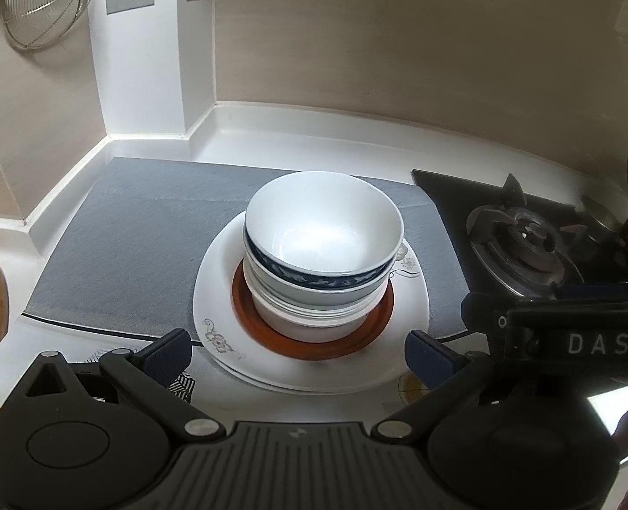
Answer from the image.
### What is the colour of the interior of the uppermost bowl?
The interior of the uppermost bowl is white.

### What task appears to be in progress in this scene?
Stacking or unstacking dishes.

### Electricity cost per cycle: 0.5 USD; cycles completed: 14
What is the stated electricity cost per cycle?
The stated electricity cost is 0.5 USD per cycle.

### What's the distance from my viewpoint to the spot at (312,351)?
I'd estimate 0.266 m.

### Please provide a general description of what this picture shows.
A black gripper faces a stack of bowls and plates resting on a kitchen counter beside a gas hob.

